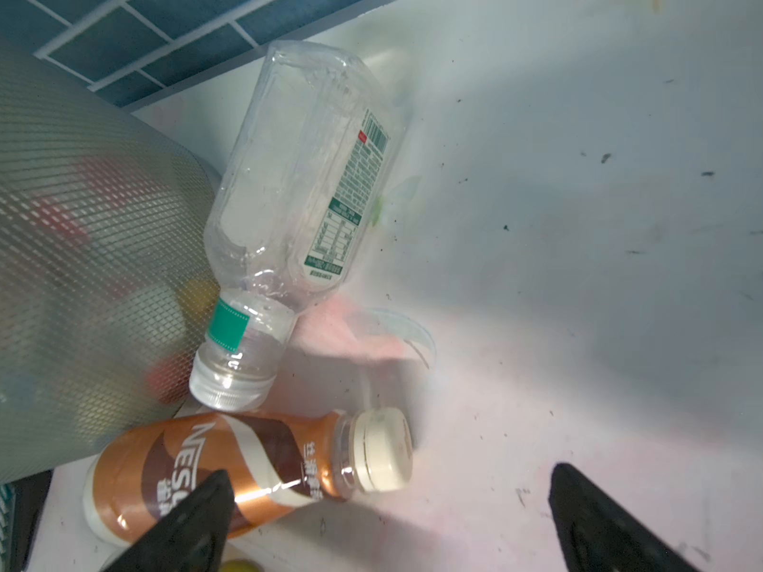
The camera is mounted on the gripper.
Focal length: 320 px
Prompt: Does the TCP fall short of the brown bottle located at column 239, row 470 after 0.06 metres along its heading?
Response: No

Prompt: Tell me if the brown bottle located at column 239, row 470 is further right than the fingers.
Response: No

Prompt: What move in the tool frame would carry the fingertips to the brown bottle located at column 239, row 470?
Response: 0.064 metres left, 0.040 metres down and 0.035 metres forward

